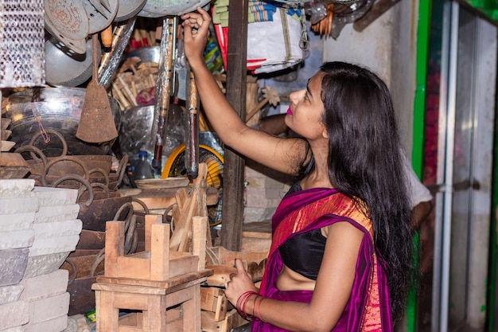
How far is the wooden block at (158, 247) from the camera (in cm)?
202.7
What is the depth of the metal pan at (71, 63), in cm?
243.6
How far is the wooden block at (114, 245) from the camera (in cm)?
206.4
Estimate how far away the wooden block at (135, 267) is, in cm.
205.5
